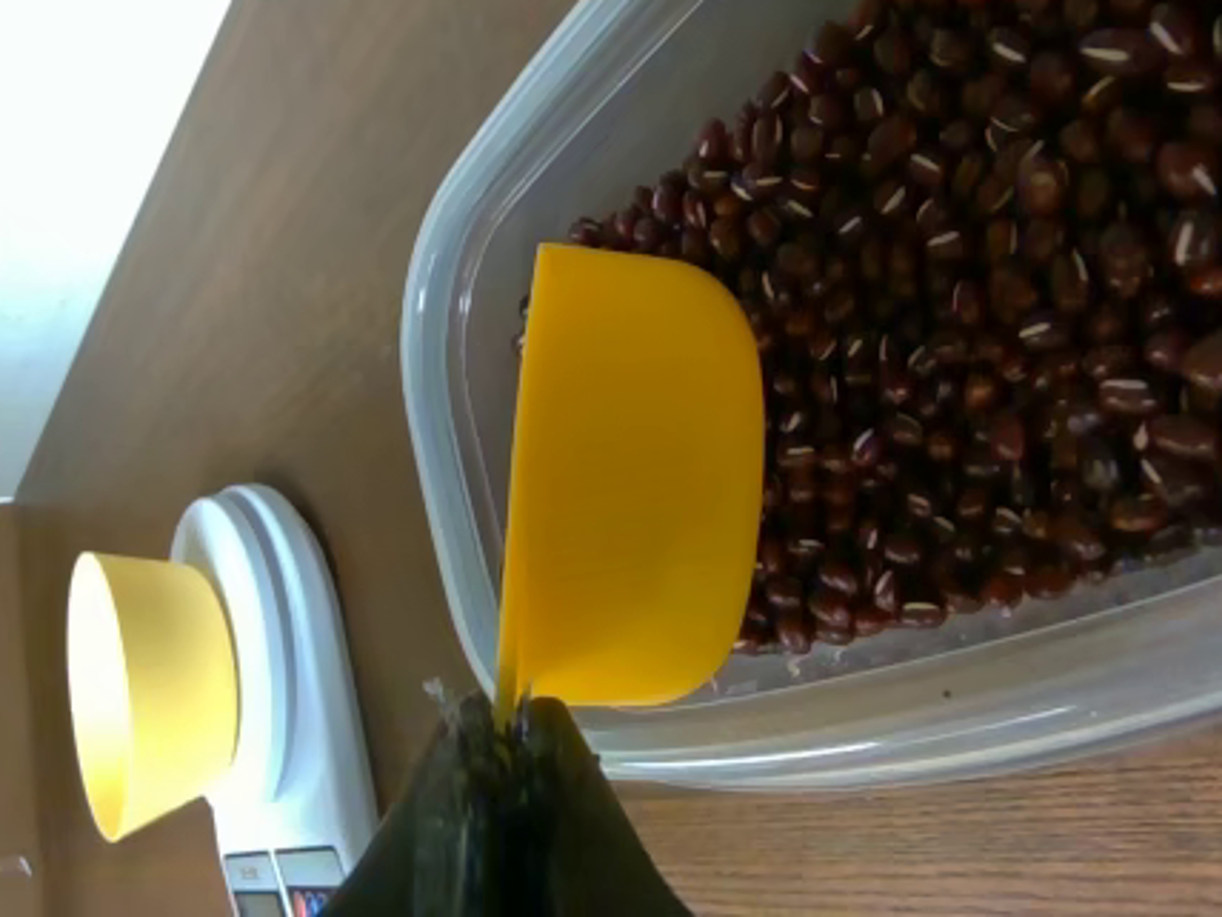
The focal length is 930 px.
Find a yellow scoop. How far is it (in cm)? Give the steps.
Pixel: (638, 401)
Edges: (513, 478), (761, 495)
Span in the image = sqrt((761 - 513)^2 + (495 - 478)^2) = 249 px
Physical span ≈ 3.1 cm
Distance = focal length * physical span / span in the image = 930 * 3.1 / 249 = 11.6 cm
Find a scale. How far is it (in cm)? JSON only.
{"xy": [289, 801], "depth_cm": 37.7}
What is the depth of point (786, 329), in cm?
16.1
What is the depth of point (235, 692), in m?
0.380
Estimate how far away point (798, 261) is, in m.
0.156
